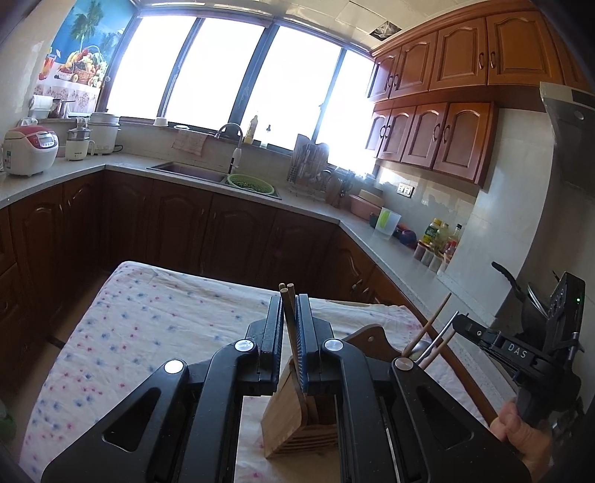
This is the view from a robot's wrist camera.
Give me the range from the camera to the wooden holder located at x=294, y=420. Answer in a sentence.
It's roughly 0.147 metres from the lens.
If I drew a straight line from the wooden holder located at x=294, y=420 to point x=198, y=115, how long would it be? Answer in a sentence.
My estimate is 2.000 metres.
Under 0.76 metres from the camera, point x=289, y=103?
no
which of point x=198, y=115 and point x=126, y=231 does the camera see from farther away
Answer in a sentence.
Point x=198, y=115 is the farther one.
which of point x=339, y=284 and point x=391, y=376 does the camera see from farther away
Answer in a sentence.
Point x=339, y=284 lies farther out.
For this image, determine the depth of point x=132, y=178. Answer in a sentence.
I'd say 1.017 metres.
